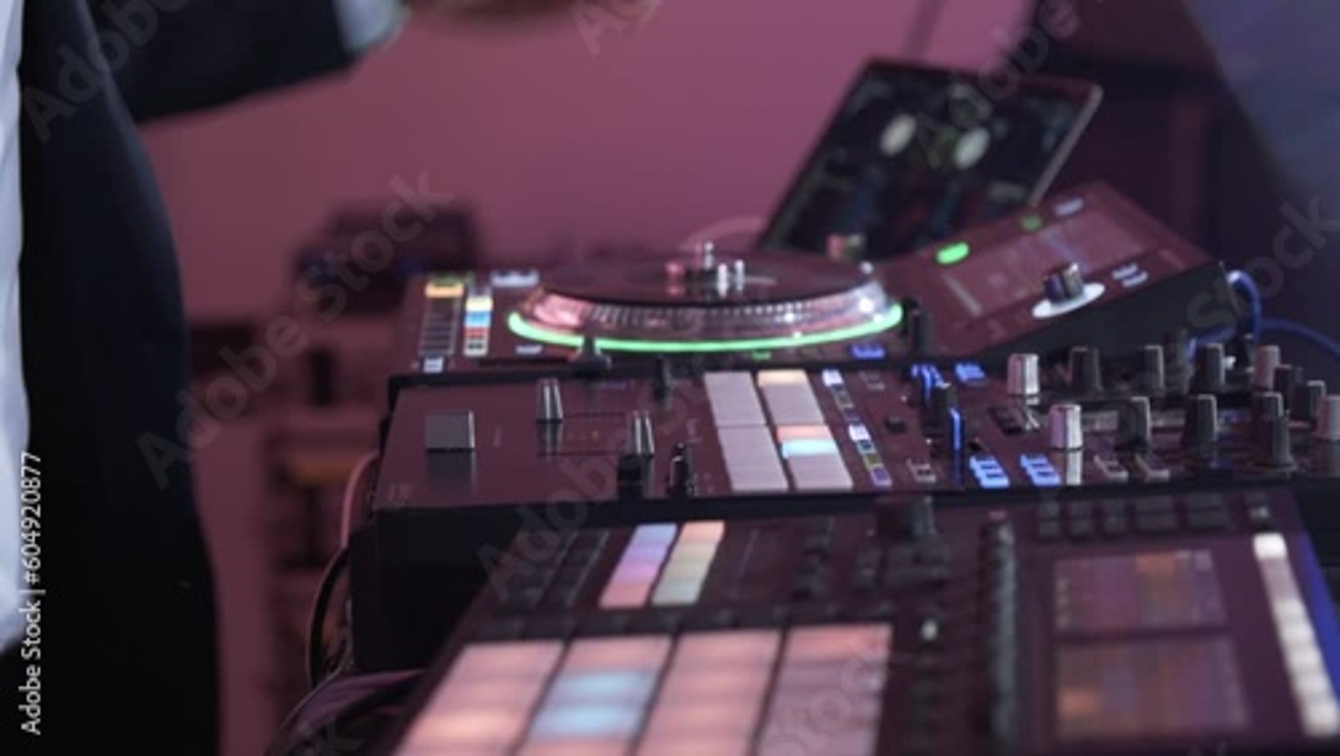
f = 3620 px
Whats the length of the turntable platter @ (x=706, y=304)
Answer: Estimated 0.6 feet.
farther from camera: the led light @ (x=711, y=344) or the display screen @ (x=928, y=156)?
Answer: I think the display screen.
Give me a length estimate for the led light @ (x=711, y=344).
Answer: 0.6 feet end to end.
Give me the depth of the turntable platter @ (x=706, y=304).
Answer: The depth is 5.8 feet.
